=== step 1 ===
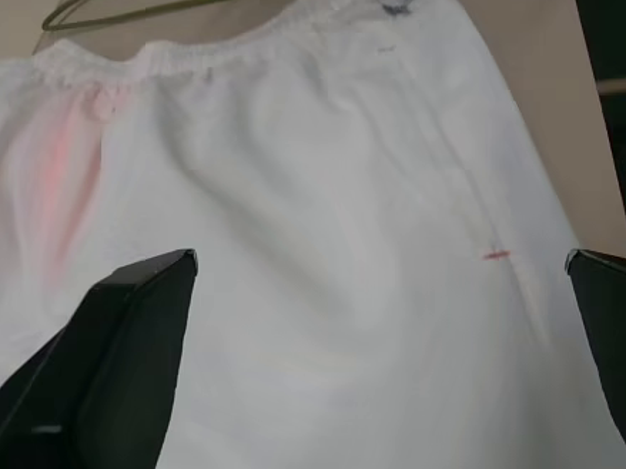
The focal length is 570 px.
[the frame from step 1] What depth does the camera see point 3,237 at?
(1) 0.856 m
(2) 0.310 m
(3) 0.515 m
(2)
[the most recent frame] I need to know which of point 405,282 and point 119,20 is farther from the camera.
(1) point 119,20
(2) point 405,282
(1)
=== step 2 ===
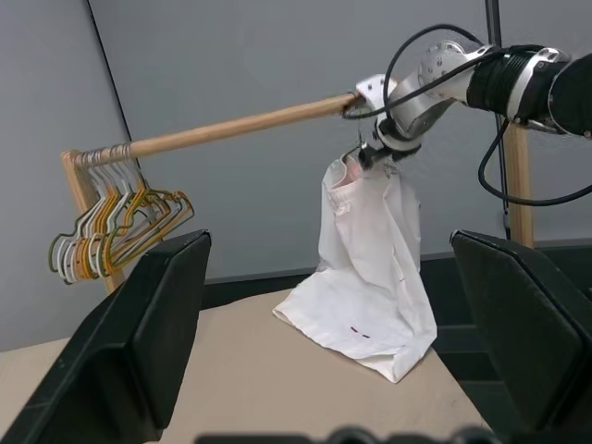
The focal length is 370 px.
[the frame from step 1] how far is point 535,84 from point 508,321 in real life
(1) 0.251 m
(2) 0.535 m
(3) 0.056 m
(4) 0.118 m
(4)
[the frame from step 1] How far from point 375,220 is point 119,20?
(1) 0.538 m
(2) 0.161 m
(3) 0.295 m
(3)
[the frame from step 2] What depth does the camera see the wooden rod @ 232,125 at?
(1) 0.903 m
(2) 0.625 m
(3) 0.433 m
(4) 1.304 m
(2)
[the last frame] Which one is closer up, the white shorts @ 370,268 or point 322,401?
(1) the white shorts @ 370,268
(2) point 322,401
(2)
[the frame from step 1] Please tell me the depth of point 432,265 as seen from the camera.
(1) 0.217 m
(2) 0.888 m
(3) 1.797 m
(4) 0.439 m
(1)
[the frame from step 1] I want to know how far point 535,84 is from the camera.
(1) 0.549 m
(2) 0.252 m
(2)
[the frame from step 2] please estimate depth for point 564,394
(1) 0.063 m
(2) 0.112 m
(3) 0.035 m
(1)
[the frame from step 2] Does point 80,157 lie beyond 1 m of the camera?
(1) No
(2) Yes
(1)
